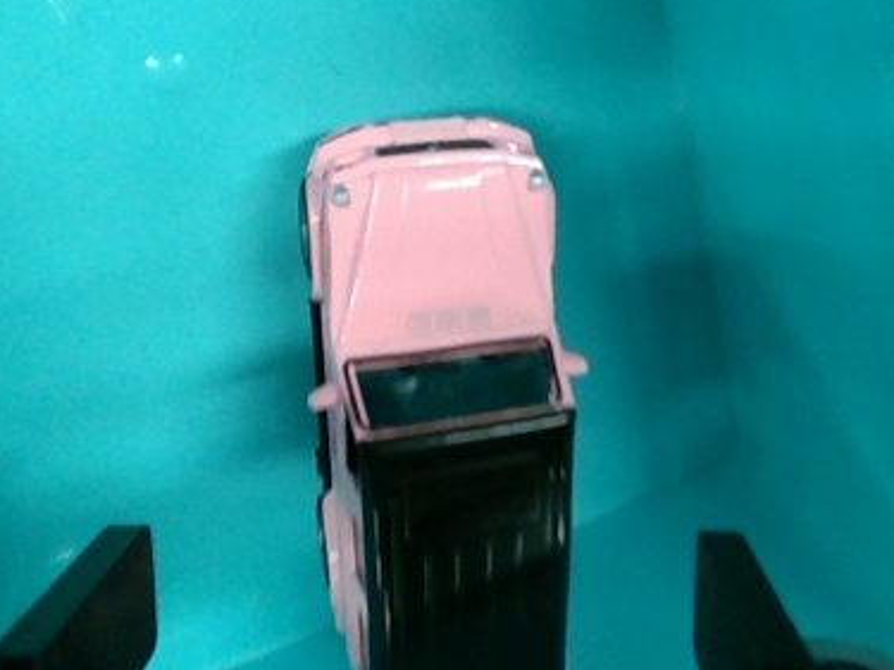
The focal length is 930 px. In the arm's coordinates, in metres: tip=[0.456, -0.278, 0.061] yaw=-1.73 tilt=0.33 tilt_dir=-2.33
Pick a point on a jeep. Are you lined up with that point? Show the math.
Jeep: pixel (437, 404)
Spot straight below the gripper: (419, 514)
Error right in the picture ≈ 0.006 m
Error up in the picture ≈ 0.019 m
Picture right, in the arm's axes = (cos(yaw), sin(yaw)) = (cos(-1.73), sin(-1.73)) = (-0.159, -0.987)
Picture up, in the arm's axes = (-sin(yaw), cos(yaw)) = (0.987, -0.159)
Move = error right × picture right + error up × picture up = 0.006 × (-0.159, -0.987) + 0.019 × (0.987, -0.159) = (0.018, -0.009) m
Target = tip + move = (0.456, -0.278) + (0.018, -0.009) = (0.474, -0.287) m
Distance to move = √(0.018² + (-0.009)²) = 0.02012 m
Lined up (within 0.02 m)? 0.02012 ≥ 0.02, so no
